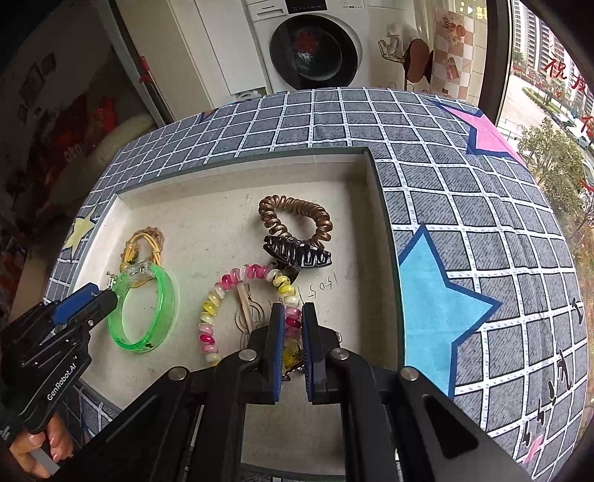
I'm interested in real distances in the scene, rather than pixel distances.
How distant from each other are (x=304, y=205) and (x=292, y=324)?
85mm

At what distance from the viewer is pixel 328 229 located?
0.486 feet

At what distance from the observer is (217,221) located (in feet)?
0.621

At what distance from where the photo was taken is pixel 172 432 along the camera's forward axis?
0.138 feet

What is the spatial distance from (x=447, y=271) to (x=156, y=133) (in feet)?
1.744

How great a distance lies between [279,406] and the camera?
0.109 metres

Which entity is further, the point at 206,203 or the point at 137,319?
the point at 206,203

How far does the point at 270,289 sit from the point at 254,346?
6.5 centimetres

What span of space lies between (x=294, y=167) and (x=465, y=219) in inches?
5.98

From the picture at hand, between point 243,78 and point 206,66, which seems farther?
point 243,78

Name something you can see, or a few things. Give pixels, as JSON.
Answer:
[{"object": "pink-yellow spiral hair tie", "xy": [252, 281]}]

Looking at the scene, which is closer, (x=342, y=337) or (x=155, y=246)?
(x=342, y=337)

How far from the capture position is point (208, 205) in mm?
203

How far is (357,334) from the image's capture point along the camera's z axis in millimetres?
122

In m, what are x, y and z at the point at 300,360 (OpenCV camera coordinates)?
(0.005, 0.058, 0.115)

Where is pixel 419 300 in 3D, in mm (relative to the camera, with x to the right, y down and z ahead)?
(82, 30, 127)

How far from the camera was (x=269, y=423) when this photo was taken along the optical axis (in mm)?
105

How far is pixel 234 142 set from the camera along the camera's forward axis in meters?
0.265
